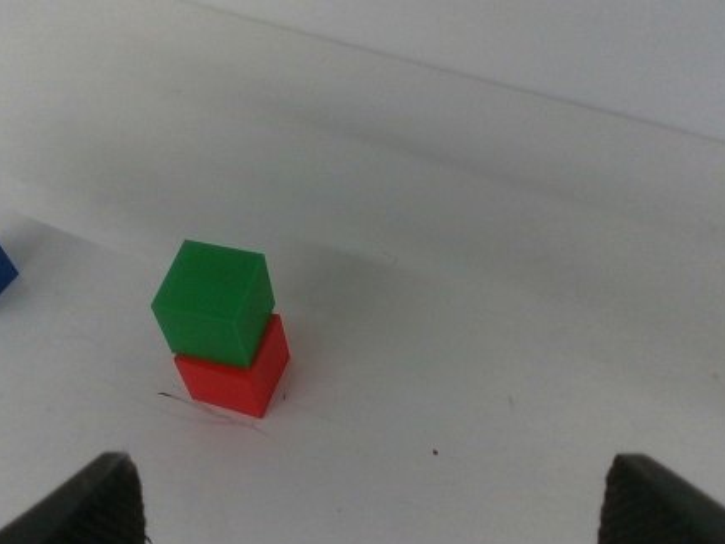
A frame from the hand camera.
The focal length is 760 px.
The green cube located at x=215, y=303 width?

6.6 cm

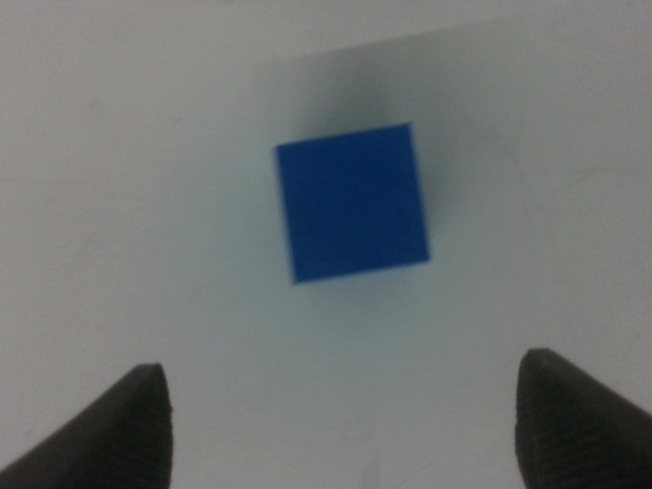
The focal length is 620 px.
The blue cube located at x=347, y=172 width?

4.4 cm

